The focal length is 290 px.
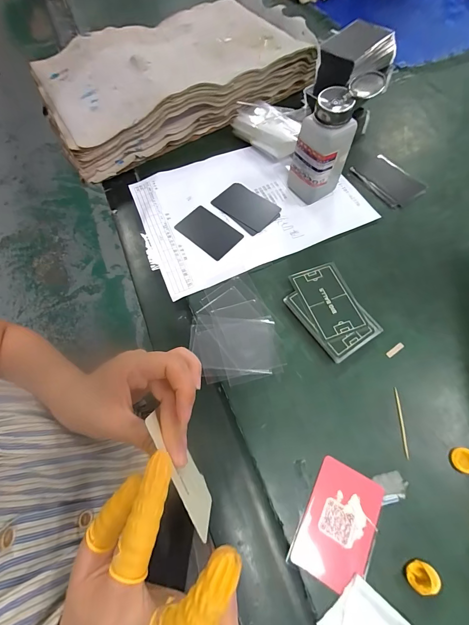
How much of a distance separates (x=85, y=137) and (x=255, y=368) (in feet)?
1.272

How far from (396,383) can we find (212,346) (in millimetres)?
200

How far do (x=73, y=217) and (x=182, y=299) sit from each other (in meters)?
1.315

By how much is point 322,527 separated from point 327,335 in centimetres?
16.7

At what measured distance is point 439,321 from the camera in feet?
1.124

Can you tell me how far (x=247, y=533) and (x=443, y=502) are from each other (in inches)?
6.72

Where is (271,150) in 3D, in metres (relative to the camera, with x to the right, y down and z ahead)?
(0.052, -0.243, 0.416)

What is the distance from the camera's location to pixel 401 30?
0.570 m

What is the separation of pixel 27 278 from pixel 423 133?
4.688 feet

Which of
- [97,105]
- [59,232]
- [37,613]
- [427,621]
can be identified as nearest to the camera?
[37,613]

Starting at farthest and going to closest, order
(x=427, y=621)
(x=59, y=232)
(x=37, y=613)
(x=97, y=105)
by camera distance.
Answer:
(x=59, y=232) → (x=97, y=105) → (x=427, y=621) → (x=37, y=613)

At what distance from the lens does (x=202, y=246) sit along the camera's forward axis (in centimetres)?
37.9

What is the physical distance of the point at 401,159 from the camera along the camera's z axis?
42.7cm

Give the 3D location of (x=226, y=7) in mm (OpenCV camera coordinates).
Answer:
(-16, -572, 495)

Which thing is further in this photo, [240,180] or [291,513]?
[240,180]

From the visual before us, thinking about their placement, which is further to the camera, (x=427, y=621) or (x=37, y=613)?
(x=427, y=621)

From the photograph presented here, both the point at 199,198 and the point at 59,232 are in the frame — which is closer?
the point at 199,198

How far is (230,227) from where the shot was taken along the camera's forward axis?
38.5 cm

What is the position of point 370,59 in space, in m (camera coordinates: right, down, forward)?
(0.174, -0.329, 0.360)

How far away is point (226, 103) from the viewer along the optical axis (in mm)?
431

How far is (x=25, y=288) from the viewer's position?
120.1cm

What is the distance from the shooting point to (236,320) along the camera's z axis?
1.112 feet

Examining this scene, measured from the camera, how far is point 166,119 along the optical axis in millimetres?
395
